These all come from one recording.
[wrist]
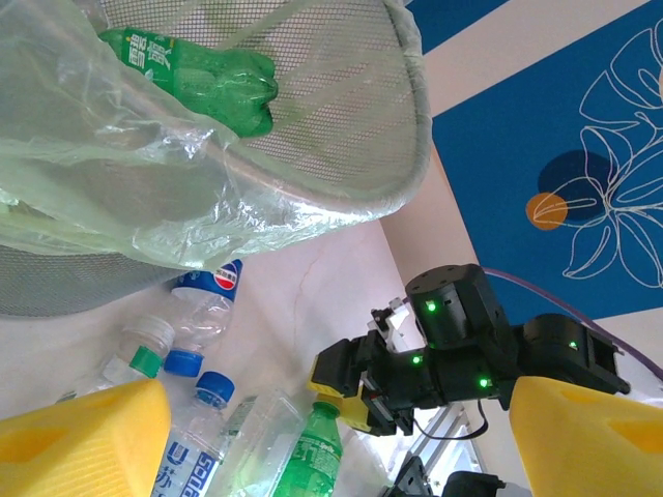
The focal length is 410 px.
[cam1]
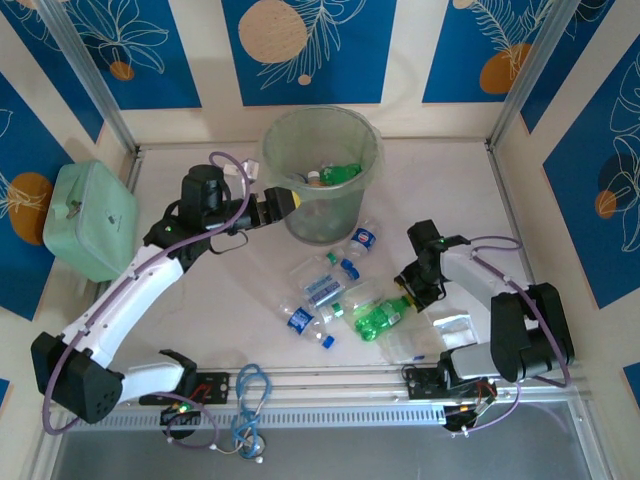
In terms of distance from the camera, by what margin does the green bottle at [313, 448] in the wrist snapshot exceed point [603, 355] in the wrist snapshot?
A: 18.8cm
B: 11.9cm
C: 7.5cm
C

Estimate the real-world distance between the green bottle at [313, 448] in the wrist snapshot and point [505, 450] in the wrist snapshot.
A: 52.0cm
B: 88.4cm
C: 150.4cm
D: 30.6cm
A

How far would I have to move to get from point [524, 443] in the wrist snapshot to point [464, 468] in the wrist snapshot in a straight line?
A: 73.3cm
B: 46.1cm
A

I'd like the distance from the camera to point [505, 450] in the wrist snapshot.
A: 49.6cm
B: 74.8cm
B

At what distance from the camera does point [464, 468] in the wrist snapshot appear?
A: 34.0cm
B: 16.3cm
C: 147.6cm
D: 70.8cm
D

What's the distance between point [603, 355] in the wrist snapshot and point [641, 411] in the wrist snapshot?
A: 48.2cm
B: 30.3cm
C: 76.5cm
B

